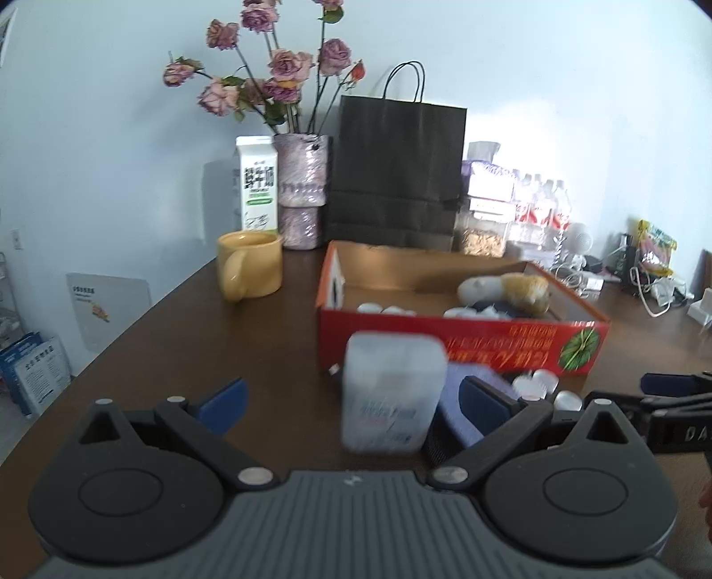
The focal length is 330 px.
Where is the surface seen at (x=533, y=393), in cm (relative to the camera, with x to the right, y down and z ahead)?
(17.0, 9.0, 27.2)

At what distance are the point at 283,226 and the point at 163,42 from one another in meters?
0.660

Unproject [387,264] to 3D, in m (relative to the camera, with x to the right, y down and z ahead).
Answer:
(0.051, -0.049, 0.499)

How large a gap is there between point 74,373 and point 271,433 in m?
1.477

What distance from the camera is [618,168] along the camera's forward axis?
2.109ft

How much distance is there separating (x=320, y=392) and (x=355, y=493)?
244 millimetres

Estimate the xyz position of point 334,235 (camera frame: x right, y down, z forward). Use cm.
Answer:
(-3.8, -12.6, 67.1)

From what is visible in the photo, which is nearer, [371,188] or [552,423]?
[552,423]

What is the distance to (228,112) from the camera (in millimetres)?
488

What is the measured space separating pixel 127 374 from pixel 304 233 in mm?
472

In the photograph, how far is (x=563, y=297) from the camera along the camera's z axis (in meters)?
0.395

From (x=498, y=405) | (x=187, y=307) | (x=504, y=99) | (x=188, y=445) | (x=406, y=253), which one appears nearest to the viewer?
(x=188, y=445)

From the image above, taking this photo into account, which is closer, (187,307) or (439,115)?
(187,307)

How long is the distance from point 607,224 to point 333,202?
0.747 metres

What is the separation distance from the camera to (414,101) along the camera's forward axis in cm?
61.4

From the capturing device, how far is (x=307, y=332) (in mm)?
387

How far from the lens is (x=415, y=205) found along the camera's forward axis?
2.078 ft

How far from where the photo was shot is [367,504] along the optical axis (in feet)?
0.167

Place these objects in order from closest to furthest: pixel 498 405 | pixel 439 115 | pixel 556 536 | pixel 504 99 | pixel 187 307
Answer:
pixel 556 536 → pixel 498 405 → pixel 187 307 → pixel 439 115 → pixel 504 99

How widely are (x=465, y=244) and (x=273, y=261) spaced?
1.297 ft

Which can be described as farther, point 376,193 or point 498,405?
point 376,193

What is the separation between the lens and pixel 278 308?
1.424 feet

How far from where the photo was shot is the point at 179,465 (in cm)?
5.7
